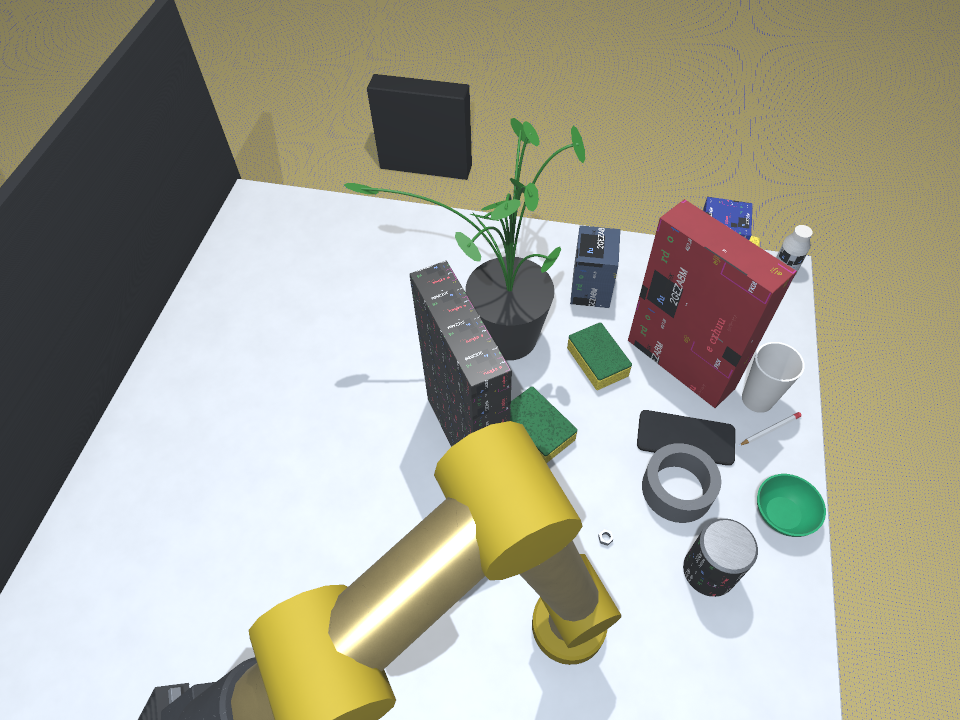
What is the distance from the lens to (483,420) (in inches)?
35.85

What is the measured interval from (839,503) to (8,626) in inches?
73.25

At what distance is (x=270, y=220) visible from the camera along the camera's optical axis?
1.43m

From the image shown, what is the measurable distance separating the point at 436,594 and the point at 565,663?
0.55m

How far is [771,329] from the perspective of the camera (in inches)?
49.77

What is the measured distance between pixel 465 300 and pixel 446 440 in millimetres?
322

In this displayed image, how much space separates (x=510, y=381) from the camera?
2.833 ft

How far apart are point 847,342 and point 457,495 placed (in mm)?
2075

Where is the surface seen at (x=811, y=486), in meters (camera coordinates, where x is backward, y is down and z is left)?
(-1.058, 0.185, -0.486)

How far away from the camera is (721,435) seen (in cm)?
114.0

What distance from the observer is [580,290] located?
126.7 centimetres

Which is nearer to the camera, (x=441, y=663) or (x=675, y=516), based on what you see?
(x=441, y=663)

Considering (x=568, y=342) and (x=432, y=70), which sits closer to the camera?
(x=568, y=342)

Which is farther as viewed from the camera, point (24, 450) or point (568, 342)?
point (568, 342)

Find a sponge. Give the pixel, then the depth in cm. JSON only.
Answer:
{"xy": [542, 423], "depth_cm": 112.7}

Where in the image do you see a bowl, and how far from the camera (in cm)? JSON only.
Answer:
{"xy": [791, 505], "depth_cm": 107.7}

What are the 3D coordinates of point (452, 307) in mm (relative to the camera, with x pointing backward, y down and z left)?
(-899, -65, 34)

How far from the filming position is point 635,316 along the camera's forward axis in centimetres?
119.5

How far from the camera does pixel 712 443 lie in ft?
3.71
